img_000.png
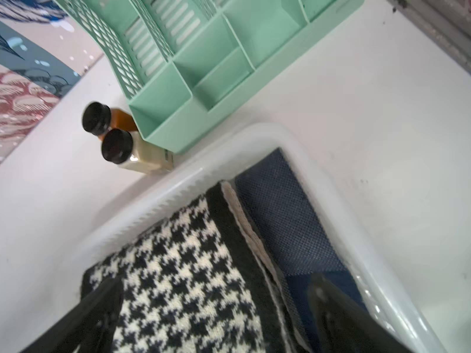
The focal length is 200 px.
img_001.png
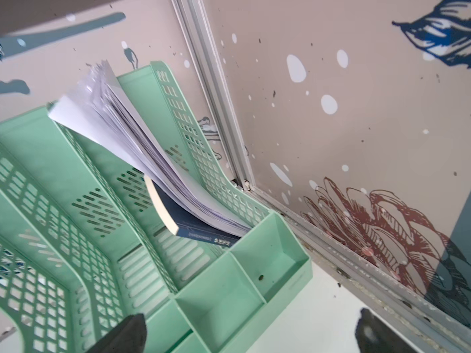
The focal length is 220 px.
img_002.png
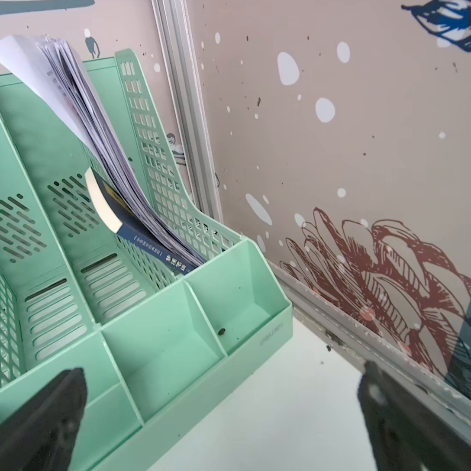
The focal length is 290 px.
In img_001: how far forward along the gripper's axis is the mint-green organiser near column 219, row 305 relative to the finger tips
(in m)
0.148 m

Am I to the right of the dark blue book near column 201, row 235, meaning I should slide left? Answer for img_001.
yes

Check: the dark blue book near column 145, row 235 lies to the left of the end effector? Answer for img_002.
yes

